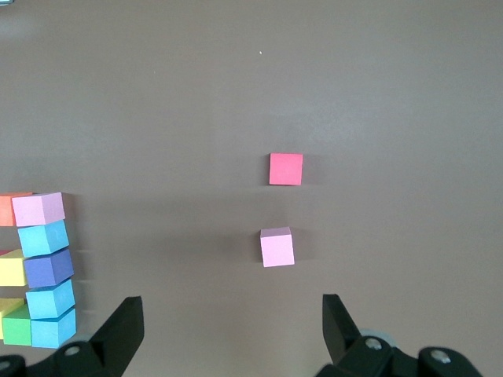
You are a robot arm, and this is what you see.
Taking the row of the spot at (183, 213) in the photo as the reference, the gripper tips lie below it.
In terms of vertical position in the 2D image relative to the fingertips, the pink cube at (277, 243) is further up.
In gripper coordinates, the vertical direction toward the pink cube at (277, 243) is down.
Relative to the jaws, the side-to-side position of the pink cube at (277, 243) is 6.0 cm to the right.
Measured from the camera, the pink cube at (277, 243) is 58.8 cm away.
